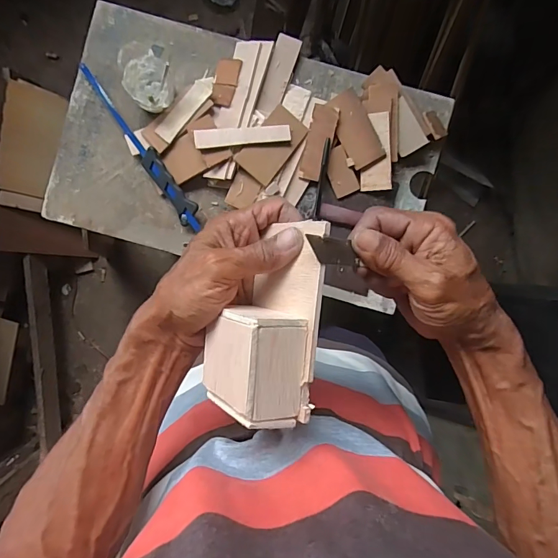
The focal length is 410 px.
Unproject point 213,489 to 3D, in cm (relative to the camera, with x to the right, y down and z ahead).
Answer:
(-4.1, 13.2, 26.0)

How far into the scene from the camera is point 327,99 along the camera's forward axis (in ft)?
2.10

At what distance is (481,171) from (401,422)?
96.0 centimetres

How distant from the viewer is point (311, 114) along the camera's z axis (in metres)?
0.63

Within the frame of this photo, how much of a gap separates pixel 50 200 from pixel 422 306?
0.61 metres

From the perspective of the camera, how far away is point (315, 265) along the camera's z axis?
0.831 feet

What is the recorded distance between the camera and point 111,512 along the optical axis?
0.929ft

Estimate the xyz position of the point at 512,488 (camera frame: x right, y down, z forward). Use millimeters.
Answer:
(163, 146, 290)

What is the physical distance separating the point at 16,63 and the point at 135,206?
0.86 meters

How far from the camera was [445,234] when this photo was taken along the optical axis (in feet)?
0.90

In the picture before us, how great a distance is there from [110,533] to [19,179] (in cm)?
96.8

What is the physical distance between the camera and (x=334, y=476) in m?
0.25

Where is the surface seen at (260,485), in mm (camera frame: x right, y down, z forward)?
(-13, 137, 274)

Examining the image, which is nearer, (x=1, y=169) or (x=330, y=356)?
(x=330, y=356)

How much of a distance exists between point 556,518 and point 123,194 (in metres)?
0.63

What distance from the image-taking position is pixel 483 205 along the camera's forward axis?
1.16 m

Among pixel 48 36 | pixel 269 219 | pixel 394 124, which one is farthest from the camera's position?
pixel 48 36

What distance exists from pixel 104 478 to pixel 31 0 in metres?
1.44

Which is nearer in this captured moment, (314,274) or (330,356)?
(314,274)

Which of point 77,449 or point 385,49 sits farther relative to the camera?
point 385,49

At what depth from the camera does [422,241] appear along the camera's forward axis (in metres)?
0.28

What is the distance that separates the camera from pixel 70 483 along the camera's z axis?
274 mm

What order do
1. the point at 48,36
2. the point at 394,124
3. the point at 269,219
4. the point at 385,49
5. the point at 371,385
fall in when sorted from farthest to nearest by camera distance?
1. the point at 48,36
2. the point at 385,49
3. the point at 394,124
4. the point at 371,385
5. the point at 269,219
